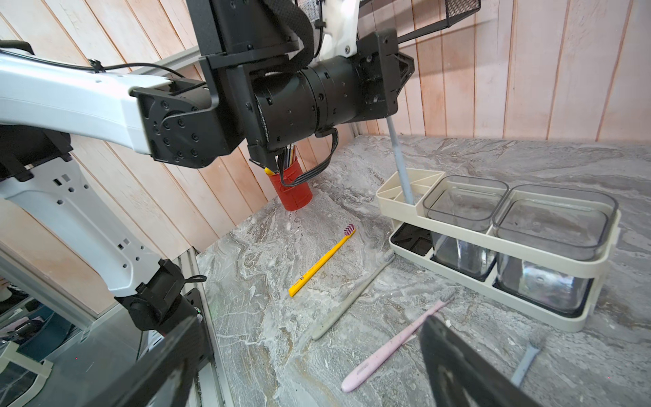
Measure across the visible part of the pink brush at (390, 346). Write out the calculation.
Real span ≈ 19.2 cm
Edge pixels: (342, 390), (455, 290)
Apparent span = √((455 − 342)² + (390 − 290)²) = 151 px
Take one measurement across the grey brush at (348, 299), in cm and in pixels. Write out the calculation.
Real span ≈ 18.3 cm
Edge pixels: (312, 338), (393, 252)
Apparent span = √((393 − 312)² + (338 − 252)²) = 118 px
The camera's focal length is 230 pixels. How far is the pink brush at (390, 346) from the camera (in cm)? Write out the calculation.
Distance from the camera = focal length × real span / apparent span = 230 × 19.2 / 151 = 29.2 cm
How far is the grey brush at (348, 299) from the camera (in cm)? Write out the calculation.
Distance from the camera = focal length × real span / apparent span = 230 × 18.3 / 118 = 35.7 cm
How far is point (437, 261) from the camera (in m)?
0.343
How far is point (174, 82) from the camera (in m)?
0.208
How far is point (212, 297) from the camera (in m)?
0.501
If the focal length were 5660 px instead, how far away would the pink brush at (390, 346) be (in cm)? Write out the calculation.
Distance from the camera = focal length × real span / apparent span = 5660 × 19.2 / 151 = 719.7 cm
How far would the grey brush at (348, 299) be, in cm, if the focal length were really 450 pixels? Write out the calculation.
Distance from the camera = focal length × real span / apparent span = 450 × 18.3 / 118 = 69.8 cm
